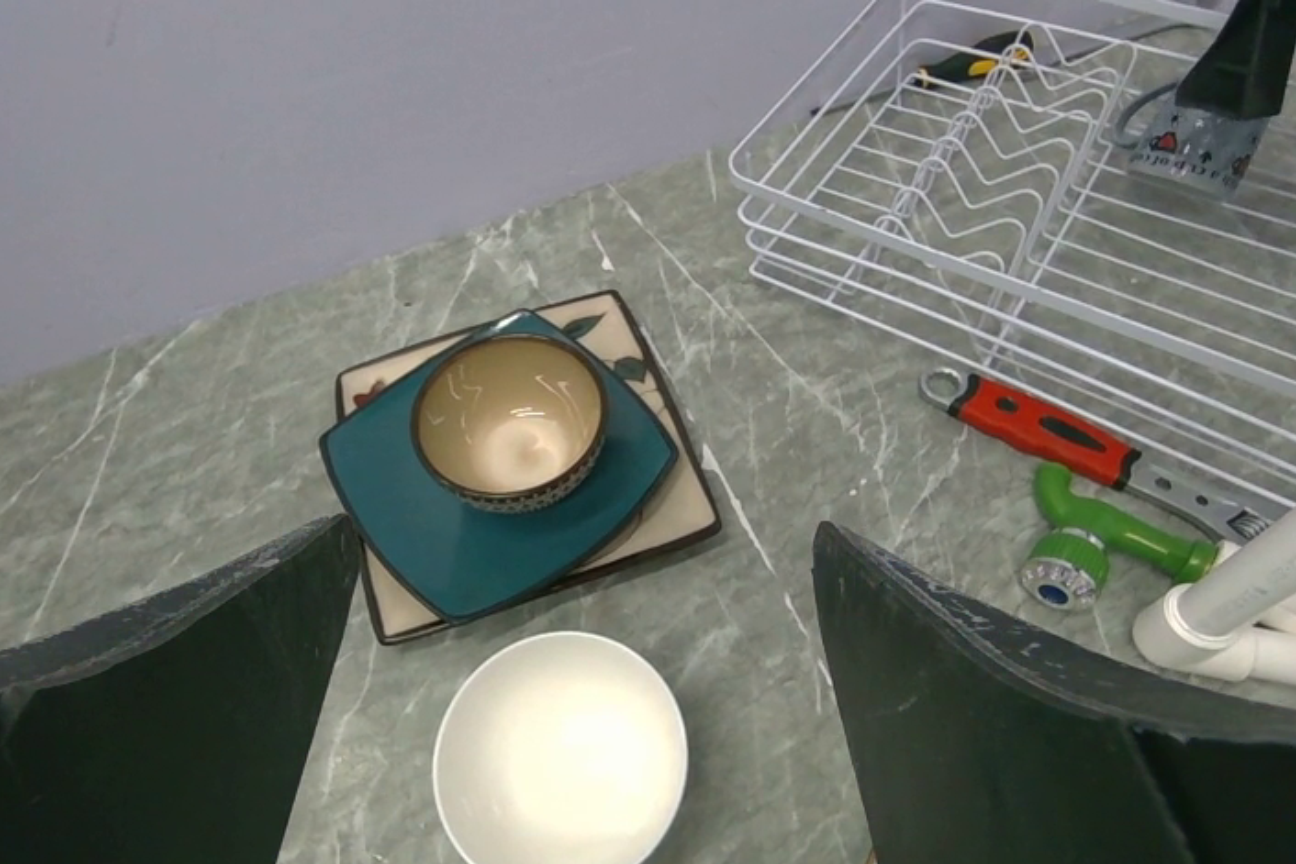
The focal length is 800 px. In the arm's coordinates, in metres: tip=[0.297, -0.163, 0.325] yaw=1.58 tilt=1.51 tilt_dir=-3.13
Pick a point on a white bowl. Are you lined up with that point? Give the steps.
White bowl: pixel (560, 751)
Going straight down, the gripper lands at: (646, 815)
Error right in the image ≈ -0.044 m
Error up in the image ≈ 0.034 m
Image right, in the arm's axes = (cos(yaw), sin(yaw)) = (cos(1.58), sin(1.58)) = (-0.009, 1.000)
Image up, in the arm's axes = (-sin(yaw), cos(yaw)) = (-1.000, -0.009)
Move = error right × image right + error up × image up = -0.044 × (-0.009, 1.000) + 0.034 × (-1.000, -0.009) = (-0.034, -0.044) m
Target = tip + move = (0.297, -0.163) + (-0.034, -0.044) = (0.263, -0.207) m
Length of the move = √((-0.034)² + (-0.044)²) = 0.056 m
Lined up (within 0.02 m)? 0.056 ≥ 0.02, so no
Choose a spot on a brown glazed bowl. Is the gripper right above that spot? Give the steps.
Brown glazed bowl: pixel (511, 398)
Going straight down, the gripper lands at: (646, 815)
Error right in the image ≈ -0.079 m
Error up in the image ≈ 0.233 m
Image right, in the arm's axes = (cos(yaw), sin(yaw)) = (cos(1.58), sin(1.58)) = (-0.009, 1.000)
Image up, in the arm's axes = (-sin(yaw), cos(yaw)) = (-1.000, -0.009)
Move = error right × image right + error up × image up = -0.079 × (-0.009, 1.000) + 0.233 × (-1.000, -0.009) = (-0.232, -0.081) m
Target = tip + move = (0.297, -0.163) + (-0.232, -0.081) = (0.065, -0.244) m
Length of the move = √((-0.232)² + (-0.081)²) = 0.246 m
Lined up (within 0.02 m)? 0.246 ≥ 0.02, so no
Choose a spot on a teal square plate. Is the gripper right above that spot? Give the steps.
Teal square plate: pixel (472, 558)
Going straight down, the gripper lands at: (646, 815)
Error right in the image ≈ -0.098 m
Error up in the image ≈ 0.139 m
Image right, in the arm's axes = (cos(yaw), sin(yaw)) = (cos(1.58), sin(1.58)) = (-0.009, 1.000)
Image up, in the arm's axes = (-sin(yaw), cos(yaw)) = (-1.000, -0.009)
Move = error right × image right + error up × image up = -0.098 × (-0.009, 1.000) + 0.139 × (-1.000, -0.009) = (-0.138, -0.099) m
Target = tip + move = (0.297, -0.163) + (-0.138, -0.099) = (0.159, -0.262) m
Length of the move = √((-0.138)² + (-0.099)²) = 0.170 m
Lined up (within 0.02 m)? 0.170 ≥ 0.02, so no
